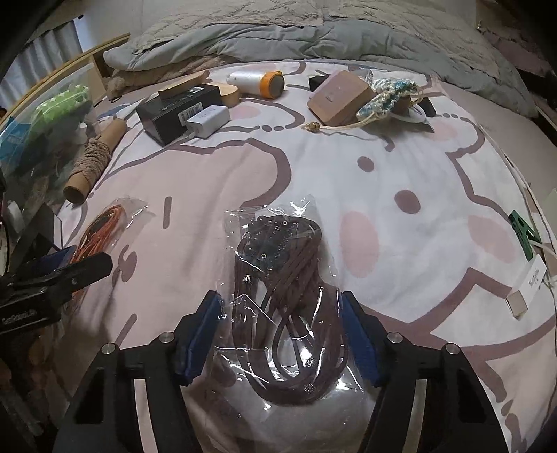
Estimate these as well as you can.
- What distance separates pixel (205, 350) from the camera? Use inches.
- 3.1 in or so.
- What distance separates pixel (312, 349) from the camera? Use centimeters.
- Estimated at 9.8 cm.
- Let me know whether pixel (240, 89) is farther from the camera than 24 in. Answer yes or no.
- no
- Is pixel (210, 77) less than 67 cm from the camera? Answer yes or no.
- yes
